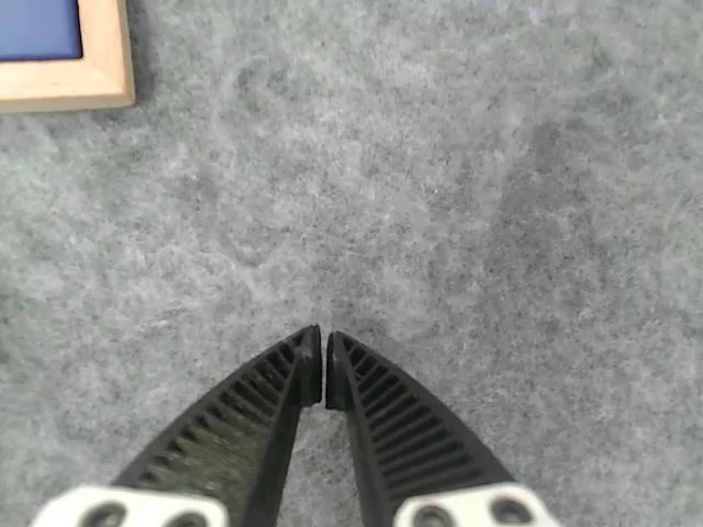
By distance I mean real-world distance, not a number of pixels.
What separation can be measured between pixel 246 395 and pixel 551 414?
0.092m

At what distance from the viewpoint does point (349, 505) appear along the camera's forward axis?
5.21 inches

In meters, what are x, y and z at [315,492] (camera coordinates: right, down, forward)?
(-0.008, 0.062, 0.132)

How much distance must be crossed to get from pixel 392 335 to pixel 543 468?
0.190 ft

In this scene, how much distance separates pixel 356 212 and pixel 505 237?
0.045 m

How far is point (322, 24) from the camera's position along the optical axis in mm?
146

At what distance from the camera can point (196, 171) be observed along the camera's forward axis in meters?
0.137

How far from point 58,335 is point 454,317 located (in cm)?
10.6

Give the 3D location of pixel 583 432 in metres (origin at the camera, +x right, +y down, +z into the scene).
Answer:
(0.070, 0.051, 0.146)

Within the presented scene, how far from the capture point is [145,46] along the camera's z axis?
0.453ft

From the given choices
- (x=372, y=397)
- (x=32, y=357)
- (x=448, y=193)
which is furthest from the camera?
(x=448, y=193)

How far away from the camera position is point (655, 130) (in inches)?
6.26

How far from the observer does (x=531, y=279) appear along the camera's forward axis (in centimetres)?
14.8

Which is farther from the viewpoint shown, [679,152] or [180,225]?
[679,152]

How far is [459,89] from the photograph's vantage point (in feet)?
0.494

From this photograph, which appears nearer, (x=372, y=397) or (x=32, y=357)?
(x=372, y=397)

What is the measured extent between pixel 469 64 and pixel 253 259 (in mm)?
88

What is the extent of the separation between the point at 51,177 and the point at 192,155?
0.036 meters

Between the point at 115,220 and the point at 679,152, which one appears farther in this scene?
the point at 679,152

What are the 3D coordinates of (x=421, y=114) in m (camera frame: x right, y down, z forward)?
(0.022, -0.042, 0.148)

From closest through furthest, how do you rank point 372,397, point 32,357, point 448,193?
point 372,397 < point 32,357 < point 448,193

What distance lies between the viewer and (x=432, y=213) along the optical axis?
146 millimetres

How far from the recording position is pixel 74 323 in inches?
5.05
